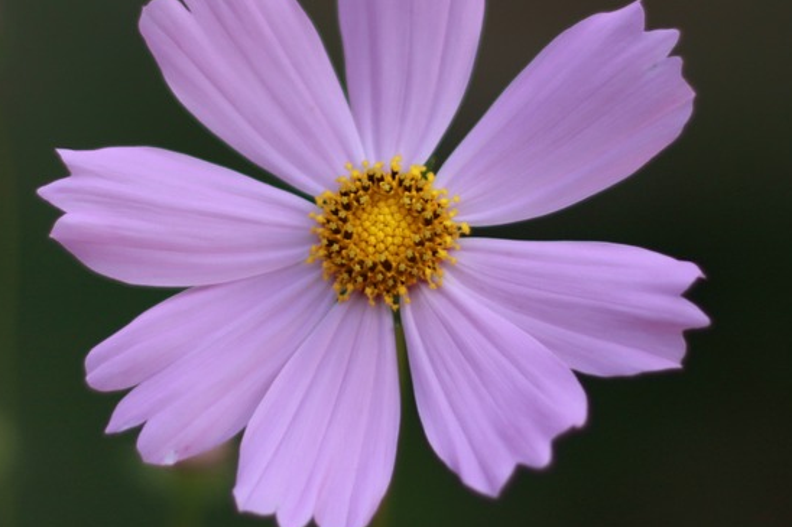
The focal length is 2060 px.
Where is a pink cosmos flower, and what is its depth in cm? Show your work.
Pixel: (373, 227)
Opposite edges: (90, 381), (678, 61)
Size in the image = √((678 - 90)² + (381 - 61)²) = 669 px
True size ≈ 6.6 cm
Distance = focal length · true size / size in the image = 2060 · 6.6 / 669 = 20.3 cm
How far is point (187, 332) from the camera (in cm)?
19.7
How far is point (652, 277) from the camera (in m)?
0.19
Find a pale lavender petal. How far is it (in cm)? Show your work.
Pixel: (174, 217)
Opposite edges: (41, 195), (308, 238)
Size in the image = √((308 - 41)² + (238 - 195)²) = 270 px
True size ≈ 2.6 cm
Distance = focal length · true size / size in the image = 2060 · 2.6 / 270 = 19.8 cm
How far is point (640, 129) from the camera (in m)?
0.20
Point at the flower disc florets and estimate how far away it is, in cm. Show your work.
Pixel: (385, 233)
Opposite edges: (311, 260), (457, 202)
Size in the image = √((457 - 311)² + (260 - 202)²) = 157 px
True size ≈ 1.6 cm
Distance = focal length · true size / size in the image = 2060 · 1.6 / 157 = 21.0 cm
